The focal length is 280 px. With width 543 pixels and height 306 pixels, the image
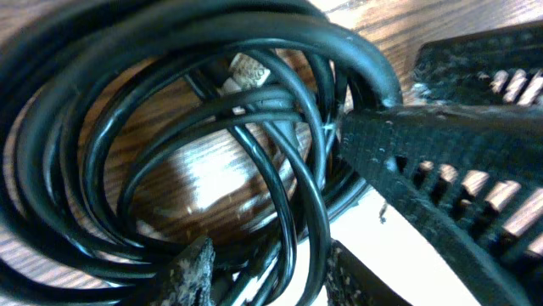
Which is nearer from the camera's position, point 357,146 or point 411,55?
point 357,146

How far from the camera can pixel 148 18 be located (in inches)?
2.52

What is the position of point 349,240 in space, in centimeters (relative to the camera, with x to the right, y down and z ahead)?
(3.9, 4.3, 13.9)

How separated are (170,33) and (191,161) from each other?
1.70 inches

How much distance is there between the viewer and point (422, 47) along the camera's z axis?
10.0 centimetres

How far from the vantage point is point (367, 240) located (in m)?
0.143

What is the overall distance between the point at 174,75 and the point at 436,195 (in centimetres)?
7.3

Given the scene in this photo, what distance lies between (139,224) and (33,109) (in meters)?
0.049

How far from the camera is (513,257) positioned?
0.059 meters

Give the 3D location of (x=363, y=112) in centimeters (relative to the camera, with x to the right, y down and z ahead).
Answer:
(2.6, -1.2, 7.7)

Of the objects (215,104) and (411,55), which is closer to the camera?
(215,104)

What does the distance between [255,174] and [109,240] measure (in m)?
0.054

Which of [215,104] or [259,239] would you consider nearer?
[215,104]

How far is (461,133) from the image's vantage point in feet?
0.167

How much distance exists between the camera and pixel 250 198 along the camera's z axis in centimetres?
10.9

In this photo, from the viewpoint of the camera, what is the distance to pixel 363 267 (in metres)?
0.072

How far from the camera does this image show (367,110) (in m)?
0.079
